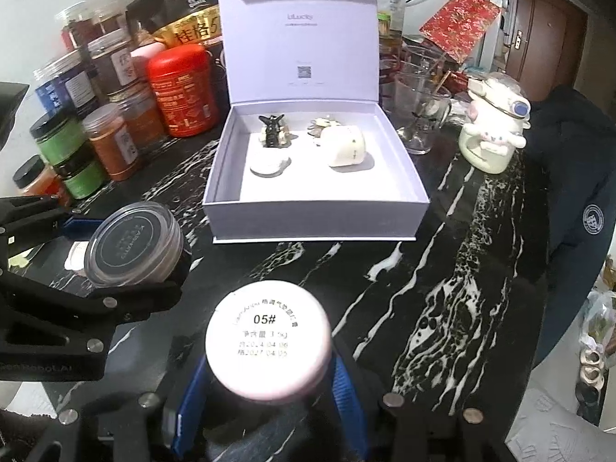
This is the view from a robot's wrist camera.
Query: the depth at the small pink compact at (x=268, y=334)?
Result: around 10.1 centimetres
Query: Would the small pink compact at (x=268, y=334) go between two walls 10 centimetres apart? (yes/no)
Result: yes
